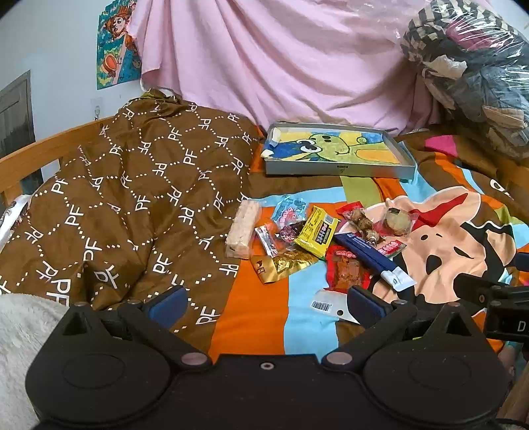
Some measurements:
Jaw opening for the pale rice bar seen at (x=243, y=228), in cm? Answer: 3.6
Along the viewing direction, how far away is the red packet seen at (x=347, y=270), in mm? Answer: 324
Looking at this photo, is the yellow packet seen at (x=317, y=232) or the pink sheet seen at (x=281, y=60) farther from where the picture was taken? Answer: pink sheet
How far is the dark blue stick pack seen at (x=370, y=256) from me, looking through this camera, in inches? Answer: 13.7
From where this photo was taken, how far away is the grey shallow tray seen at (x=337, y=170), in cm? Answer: 50.3
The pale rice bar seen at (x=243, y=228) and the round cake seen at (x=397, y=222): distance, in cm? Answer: 27.6
